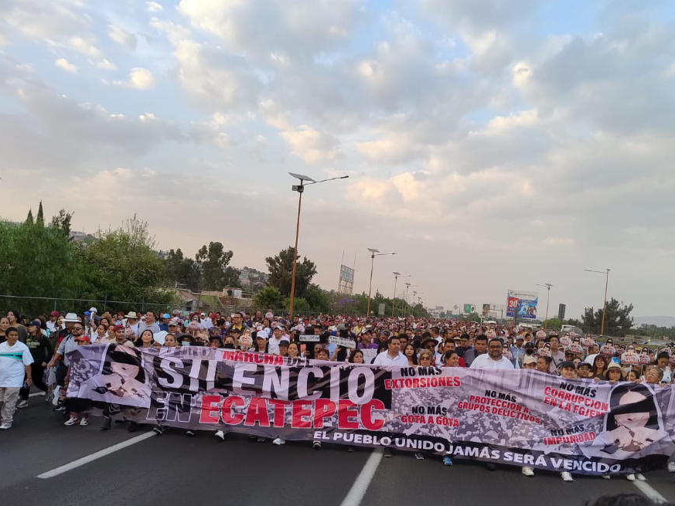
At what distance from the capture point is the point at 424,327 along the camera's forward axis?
90.3 ft

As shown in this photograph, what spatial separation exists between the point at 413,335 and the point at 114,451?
589 inches

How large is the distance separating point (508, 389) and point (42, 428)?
699cm

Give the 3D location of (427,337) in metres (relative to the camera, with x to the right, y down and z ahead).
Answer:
(2.17, 2.02, 12.92)

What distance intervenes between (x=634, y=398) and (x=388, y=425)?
11.1ft

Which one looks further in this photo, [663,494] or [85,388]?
[85,388]

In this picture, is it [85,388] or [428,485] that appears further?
[85,388]

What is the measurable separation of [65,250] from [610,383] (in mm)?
23510

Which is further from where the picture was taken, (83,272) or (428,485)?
(83,272)

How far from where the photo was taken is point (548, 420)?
7.29 meters

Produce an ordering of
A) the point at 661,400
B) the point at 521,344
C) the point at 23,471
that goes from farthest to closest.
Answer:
the point at 521,344 > the point at 661,400 > the point at 23,471

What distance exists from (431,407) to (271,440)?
2404 millimetres

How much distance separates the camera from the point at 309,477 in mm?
6327

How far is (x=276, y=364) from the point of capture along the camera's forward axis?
325 inches

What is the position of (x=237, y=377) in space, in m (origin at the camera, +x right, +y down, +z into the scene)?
(-1.51, 1.89, 8.18)

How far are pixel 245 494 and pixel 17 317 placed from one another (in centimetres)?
727

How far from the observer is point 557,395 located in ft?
24.2

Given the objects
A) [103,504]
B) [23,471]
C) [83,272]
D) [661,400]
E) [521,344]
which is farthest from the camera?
[83,272]

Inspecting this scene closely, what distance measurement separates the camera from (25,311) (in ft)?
70.0

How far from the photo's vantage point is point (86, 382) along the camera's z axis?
28.5 feet

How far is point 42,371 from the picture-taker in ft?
32.8

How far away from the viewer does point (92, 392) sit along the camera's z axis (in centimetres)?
866

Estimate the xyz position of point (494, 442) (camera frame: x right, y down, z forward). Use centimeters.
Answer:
(211, 255, 727)
